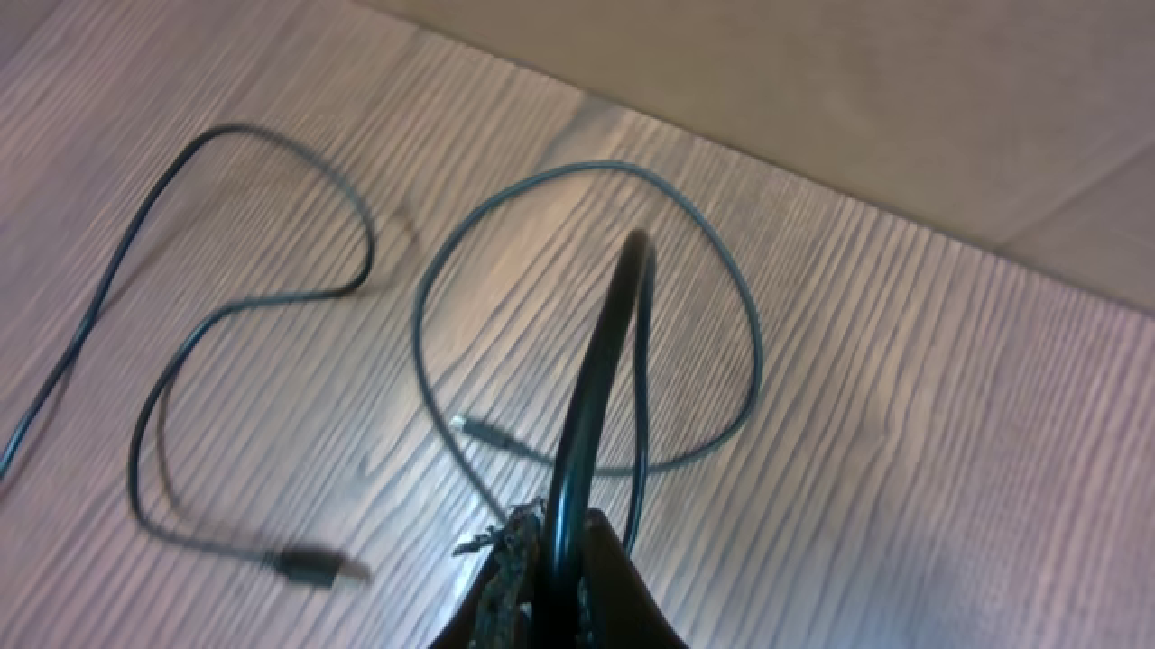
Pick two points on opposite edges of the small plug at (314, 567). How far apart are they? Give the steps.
Actual size: about 5.0 cm
Edges: (271, 564), (368, 571)
Size in pixels = sqrt((368 - 271)^2 + (571 - 564)^2) = 97 px
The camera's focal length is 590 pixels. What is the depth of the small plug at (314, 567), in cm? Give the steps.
Distance = focal length * actual size / size in pixels = 590 * 5.0 / 97 = 30.4 cm
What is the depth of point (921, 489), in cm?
28.0
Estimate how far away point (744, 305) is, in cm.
31.1
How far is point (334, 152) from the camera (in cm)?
35.8
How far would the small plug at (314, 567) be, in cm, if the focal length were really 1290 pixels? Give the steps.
Distance = focal length * actual size / size in pixels = 1290 * 5.0 / 97 = 66.5 cm
